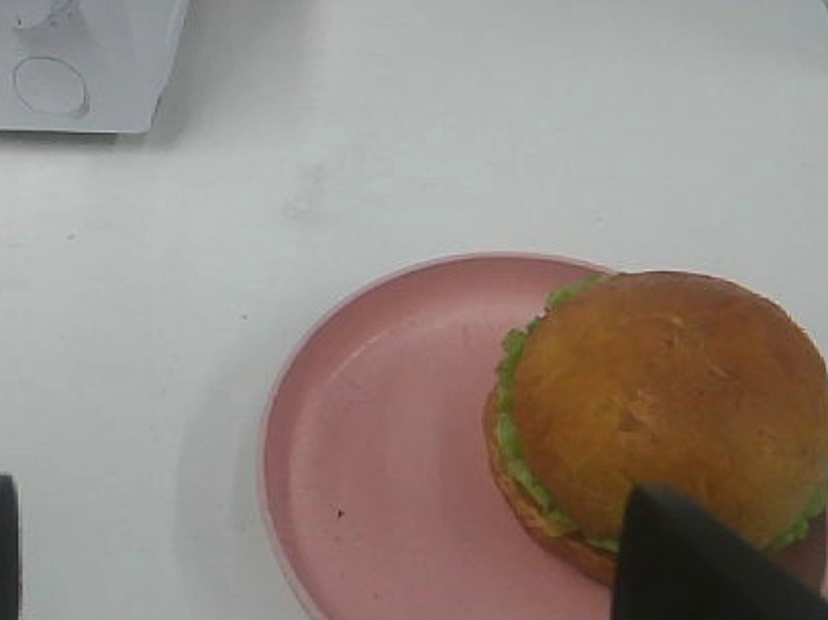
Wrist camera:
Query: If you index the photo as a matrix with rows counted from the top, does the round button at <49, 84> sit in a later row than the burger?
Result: no
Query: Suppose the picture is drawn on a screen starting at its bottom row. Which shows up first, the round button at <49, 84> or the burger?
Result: the burger
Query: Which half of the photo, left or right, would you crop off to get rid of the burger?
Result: right
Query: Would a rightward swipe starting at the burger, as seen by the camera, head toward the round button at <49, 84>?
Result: no
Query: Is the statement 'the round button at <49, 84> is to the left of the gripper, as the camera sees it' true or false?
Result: true
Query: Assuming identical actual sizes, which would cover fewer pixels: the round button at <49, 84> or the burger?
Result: the round button
